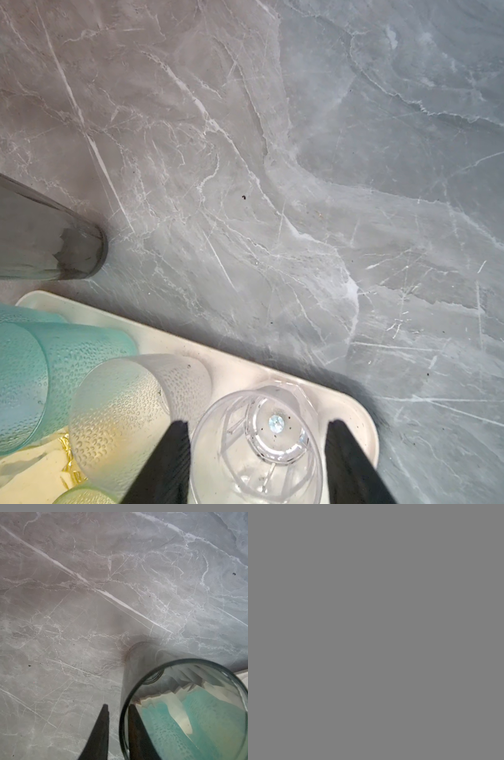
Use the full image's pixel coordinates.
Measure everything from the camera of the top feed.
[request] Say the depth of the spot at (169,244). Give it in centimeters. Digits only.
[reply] 34.6
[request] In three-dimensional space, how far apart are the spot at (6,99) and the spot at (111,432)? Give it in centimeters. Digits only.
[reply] 43.5
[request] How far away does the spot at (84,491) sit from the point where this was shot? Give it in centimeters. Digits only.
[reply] 21.8
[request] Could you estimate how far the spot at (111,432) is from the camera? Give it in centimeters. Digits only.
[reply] 21.9
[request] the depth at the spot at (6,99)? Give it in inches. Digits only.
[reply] 17.4
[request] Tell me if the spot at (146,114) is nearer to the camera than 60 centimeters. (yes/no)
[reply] yes
